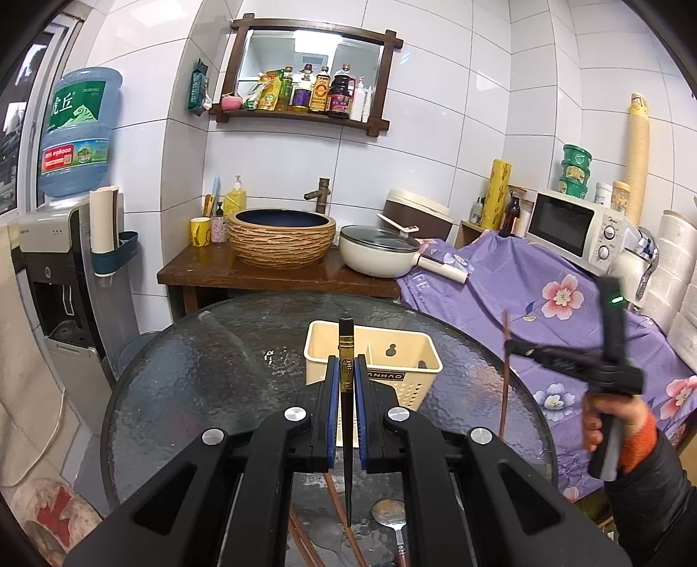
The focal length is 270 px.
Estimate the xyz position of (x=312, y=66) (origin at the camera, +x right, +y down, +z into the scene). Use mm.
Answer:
(-153, -965, 829)

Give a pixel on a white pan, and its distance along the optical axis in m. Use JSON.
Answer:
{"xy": [379, 251], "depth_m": 0.818}

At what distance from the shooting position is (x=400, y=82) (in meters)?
0.947

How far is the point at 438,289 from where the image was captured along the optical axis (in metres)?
0.868

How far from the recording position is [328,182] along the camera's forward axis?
1.045 m

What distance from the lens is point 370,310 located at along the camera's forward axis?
2.302 feet

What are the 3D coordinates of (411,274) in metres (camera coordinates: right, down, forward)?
(0.222, -0.068, 0.919)

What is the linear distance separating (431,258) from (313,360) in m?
0.716

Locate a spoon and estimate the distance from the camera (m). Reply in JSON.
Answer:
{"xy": [390, 515], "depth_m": 0.229}

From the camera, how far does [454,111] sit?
1042mm

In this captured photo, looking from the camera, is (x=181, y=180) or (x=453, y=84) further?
(x=453, y=84)

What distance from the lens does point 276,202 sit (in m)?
1.114

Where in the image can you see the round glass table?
[196, 371]

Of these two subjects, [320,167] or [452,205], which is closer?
[320,167]

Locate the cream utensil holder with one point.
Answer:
(392,367)

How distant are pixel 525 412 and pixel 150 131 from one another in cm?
121.8

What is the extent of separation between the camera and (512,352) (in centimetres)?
27.0

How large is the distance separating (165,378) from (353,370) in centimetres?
40.7

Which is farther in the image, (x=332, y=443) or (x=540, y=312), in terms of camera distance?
(x=540, y=312)

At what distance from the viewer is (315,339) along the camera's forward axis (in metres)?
0.307

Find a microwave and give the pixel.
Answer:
(575, 227)

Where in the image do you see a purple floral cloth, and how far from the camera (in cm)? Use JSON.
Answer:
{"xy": [545, 305], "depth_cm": 73.2}

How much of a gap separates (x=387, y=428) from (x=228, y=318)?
1.832ft
